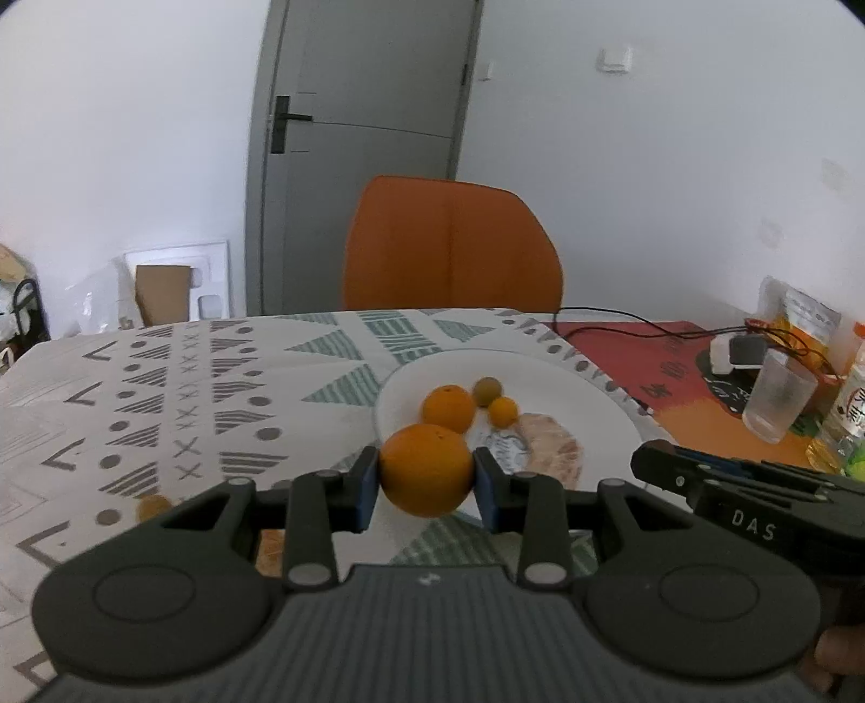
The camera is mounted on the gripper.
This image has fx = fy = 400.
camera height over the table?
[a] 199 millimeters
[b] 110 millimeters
[a] 199 millimeters
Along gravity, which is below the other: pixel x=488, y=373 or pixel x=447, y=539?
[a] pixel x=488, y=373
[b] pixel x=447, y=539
[b] pixel x=447, y=539
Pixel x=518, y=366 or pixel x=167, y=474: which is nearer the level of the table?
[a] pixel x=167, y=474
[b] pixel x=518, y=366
[a] pixel x=167, y=474
